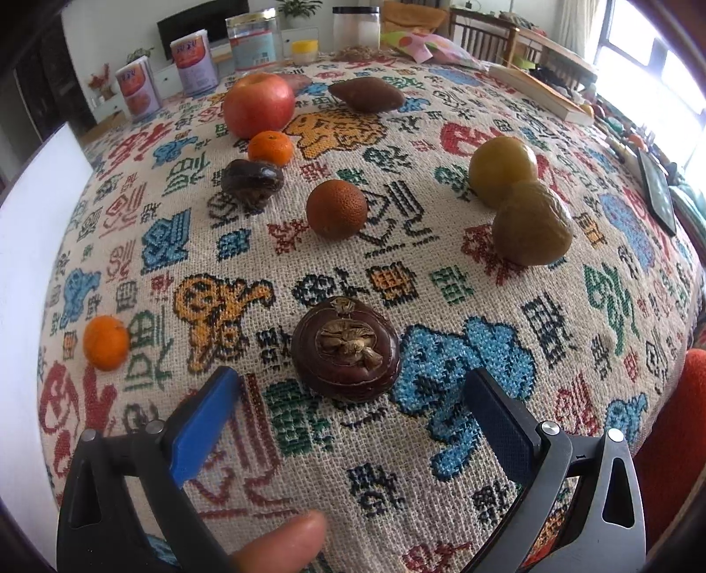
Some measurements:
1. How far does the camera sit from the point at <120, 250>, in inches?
5.9 in.
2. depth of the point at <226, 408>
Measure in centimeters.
9.5 cm.
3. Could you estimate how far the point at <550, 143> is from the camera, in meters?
0.221 m.
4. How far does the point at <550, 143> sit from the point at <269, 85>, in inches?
12.1 in.
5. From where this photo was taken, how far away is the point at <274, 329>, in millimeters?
121 mm.
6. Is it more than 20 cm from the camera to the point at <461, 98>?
Yes.
